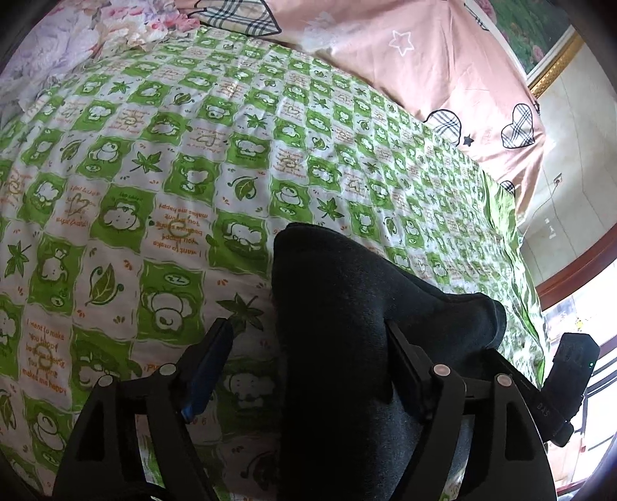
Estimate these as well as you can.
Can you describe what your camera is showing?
A black gripper is at a bunched-up piece of dark cloth on a green-and-white sheet with a cartoon animal and leaf pattern, with pink fabric decorated with hearts and stars behind it.

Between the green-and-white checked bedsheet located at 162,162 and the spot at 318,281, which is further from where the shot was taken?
The green-and-white checked bedsheet located at 162,162

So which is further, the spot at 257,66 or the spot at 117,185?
The spot at 257,66

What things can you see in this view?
Patterned sheet, dark cloth, pink fabric, black gripper

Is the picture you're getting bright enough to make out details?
Yes, it's well lit

